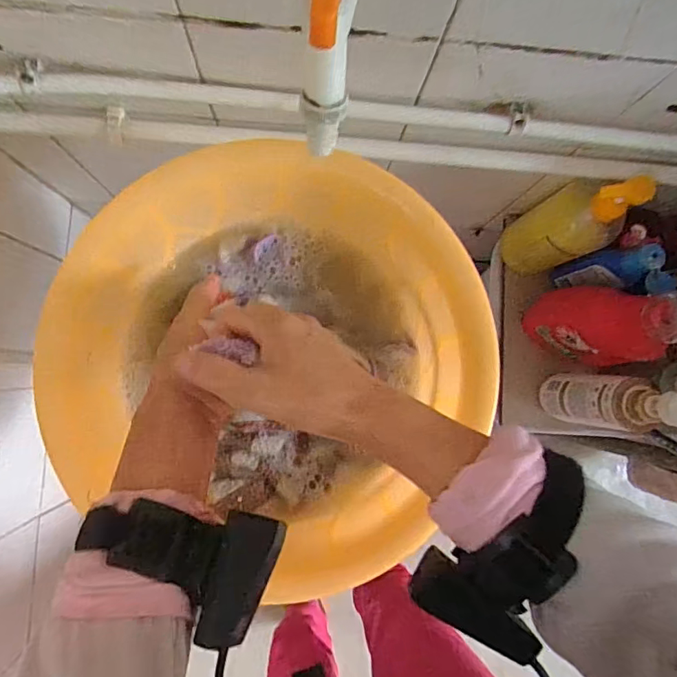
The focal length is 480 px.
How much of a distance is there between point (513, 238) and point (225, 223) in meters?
0.458

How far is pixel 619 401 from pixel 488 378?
257 millimetres

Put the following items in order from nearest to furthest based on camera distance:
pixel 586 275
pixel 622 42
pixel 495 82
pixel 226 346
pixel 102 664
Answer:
pixel 102 664
pixel 226 346
pixel 622 42
pixel 495 82
pixel 586 275

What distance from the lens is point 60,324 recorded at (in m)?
0.381

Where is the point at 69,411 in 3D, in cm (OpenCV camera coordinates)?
(-21.3, 5.8, 38.5)

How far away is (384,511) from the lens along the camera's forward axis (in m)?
0.414

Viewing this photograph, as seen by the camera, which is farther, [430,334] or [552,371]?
[552,371]

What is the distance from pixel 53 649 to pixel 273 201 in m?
0.366

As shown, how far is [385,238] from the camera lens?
0.448m

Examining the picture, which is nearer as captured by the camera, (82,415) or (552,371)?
(82,415)

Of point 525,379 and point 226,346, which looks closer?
point 226,346

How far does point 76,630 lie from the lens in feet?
0.764

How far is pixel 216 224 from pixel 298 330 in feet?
0.679

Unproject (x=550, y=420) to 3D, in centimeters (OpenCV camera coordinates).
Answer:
(31.3, 12.0, 71.3)

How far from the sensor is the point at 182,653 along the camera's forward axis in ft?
0.820

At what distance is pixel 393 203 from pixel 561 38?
174mm

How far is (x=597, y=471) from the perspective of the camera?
41.83 inches

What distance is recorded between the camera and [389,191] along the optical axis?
1.350 ft

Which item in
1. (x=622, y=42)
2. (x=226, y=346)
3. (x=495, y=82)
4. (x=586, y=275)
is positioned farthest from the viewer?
(x=586, y=275)

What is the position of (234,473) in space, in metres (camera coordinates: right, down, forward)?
(-0.094, 0.122, 0.439)

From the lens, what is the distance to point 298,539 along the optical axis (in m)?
0.421

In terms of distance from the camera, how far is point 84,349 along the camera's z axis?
39.7 cm

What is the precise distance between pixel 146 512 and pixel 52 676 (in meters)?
0.078
